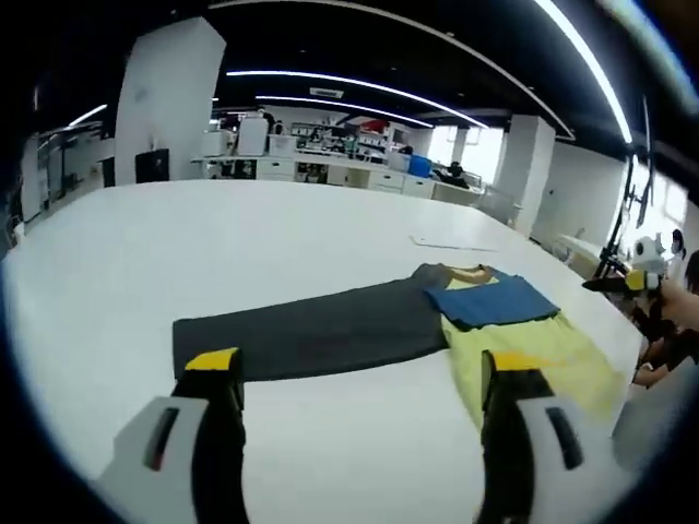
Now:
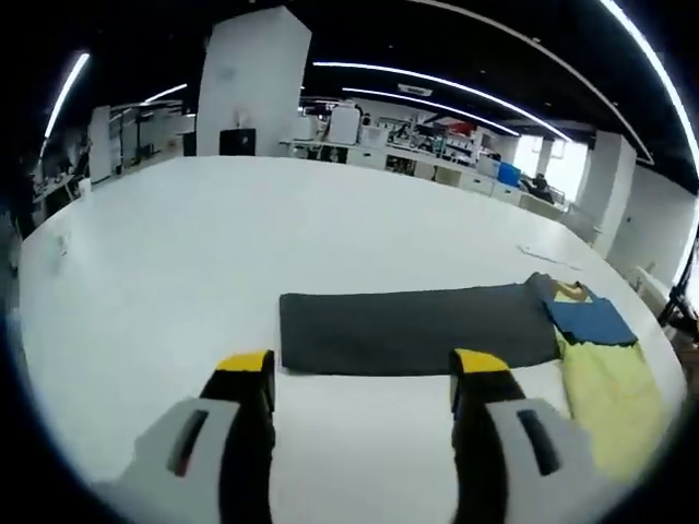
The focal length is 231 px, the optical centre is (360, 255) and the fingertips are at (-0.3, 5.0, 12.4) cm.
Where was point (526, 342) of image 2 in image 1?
[415, 335]
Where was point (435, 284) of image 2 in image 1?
[320, 290]
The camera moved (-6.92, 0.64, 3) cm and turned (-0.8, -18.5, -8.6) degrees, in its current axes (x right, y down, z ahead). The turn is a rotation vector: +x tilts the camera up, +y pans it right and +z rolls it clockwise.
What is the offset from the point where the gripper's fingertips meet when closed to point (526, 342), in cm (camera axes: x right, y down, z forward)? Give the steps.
In image 1: (415, 335)
Lens distortion: too large to triangulate
Depth ≈ 20.0 cm
Right of the camera ≈ 19.2 cm
Down from the camera ≈ 10.0 cm
Offset = (right, down, depth) - fingertips = (19.2, 10.0, 20.0) - (-0.3, 5.0, 12.4) = (19.5, 5.0, 7.6) cm
Between the fingers? no
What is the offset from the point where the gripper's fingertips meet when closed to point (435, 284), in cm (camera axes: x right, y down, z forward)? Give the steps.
In image 1: (320, 290)
Lens distortion: too large to triangulate
Depth ≈ 28.2 cm
Right of the camera ≈ 9.6 cm
Down from the camera ≈ 3.7 cm
Offset = (right, down, depth) - fingertips = (9.6, 3.7, 28.2) - (-0.3, 5.0, 12.4) = (9.9, -1.3, 15.8) cm
Between the fingers? no
